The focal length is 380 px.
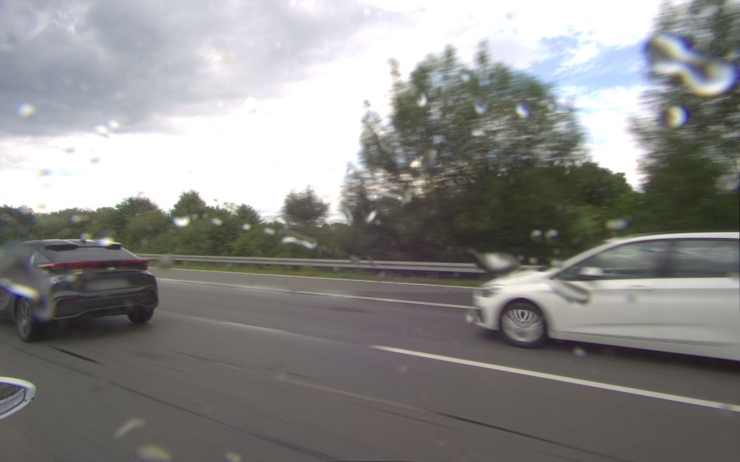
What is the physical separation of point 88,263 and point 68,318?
709 millimetres

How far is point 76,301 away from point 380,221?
13389 mm

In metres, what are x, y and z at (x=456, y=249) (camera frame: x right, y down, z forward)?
(3.66, 0.47, 16.07)

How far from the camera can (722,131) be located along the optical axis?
13011 mm

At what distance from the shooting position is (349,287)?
41.2ft

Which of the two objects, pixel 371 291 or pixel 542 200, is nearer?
pixel 371 291

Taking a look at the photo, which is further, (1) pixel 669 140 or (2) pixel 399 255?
(2) pixel 399 255

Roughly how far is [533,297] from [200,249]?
29312 millimetres

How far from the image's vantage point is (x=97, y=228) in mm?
57045

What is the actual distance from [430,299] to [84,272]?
7.42 metres

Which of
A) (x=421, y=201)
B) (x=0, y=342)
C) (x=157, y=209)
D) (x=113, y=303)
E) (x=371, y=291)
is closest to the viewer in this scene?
(x=113, y=303)

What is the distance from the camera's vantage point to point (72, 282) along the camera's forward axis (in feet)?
16.1

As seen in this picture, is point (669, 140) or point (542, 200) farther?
point (542, 200)

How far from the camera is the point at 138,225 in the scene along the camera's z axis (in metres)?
50.8

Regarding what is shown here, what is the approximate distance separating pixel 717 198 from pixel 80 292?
49.2 feet

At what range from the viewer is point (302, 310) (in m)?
8.30

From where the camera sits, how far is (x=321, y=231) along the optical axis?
22350 mm

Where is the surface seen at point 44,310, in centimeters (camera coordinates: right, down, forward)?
(-465, 100, 539)

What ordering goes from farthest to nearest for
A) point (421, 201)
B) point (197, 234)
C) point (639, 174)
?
point (197, 234) > point (421, 201) > point (639, 174)

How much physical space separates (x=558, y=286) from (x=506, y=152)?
11754 millimetres

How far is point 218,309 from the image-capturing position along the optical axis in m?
8.48

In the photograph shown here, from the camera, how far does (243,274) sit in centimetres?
1732

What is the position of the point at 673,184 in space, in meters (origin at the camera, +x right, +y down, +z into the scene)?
(9.47, -1.60, 11.83)
